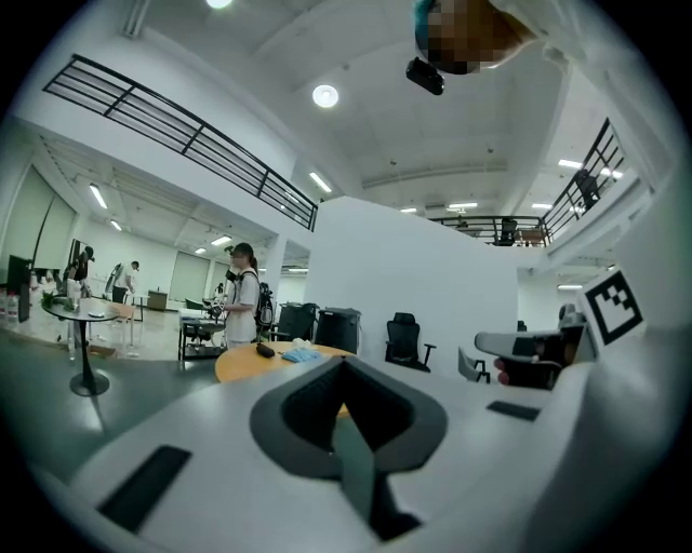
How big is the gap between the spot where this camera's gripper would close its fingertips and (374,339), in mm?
2724

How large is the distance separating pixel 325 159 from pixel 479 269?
4.805 metres

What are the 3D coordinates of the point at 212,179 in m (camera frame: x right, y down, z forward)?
(-1.951, -1.441, 1.846)

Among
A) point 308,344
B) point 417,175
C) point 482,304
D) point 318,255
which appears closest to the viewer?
point 308,344

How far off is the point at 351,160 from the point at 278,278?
16.812ft

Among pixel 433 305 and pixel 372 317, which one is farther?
pixel 372 317

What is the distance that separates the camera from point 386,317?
8.492ft

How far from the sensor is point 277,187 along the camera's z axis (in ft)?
10.301

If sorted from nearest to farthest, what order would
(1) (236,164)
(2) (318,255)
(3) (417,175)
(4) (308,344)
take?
(4) (308,344) < (1) (236,164) < (2) (318,255) < (3) (417,175)

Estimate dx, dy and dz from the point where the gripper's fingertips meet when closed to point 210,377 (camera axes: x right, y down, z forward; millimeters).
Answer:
(-1684, 1242, 1413)

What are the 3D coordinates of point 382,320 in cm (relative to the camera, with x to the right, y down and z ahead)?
(65.5, 74.4, 261.3)

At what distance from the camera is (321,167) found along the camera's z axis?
165.48 inches

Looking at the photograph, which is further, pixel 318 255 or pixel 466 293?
pixel 318 255

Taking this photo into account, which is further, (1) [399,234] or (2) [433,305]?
(1) [399,234]

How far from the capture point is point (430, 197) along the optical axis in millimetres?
6126

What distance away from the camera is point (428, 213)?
6.623m

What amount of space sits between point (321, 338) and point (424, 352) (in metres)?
1.560

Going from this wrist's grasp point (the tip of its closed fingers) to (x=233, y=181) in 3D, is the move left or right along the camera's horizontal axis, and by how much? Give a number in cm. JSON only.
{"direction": "left", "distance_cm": 187.3}

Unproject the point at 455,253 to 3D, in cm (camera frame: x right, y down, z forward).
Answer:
(179.4, -35.6, 227.8)

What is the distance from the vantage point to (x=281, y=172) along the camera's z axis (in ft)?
10.747

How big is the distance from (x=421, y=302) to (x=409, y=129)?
4976 millimetres

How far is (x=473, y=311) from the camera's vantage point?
78.66 inches

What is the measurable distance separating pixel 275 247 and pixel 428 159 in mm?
5704

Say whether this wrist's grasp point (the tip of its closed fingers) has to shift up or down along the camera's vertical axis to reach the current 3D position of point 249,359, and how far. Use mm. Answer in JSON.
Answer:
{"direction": "down", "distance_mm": 449}

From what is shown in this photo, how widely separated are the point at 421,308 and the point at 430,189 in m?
5.753

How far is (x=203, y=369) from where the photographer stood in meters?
1.625

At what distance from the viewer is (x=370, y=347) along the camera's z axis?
8.459 ft
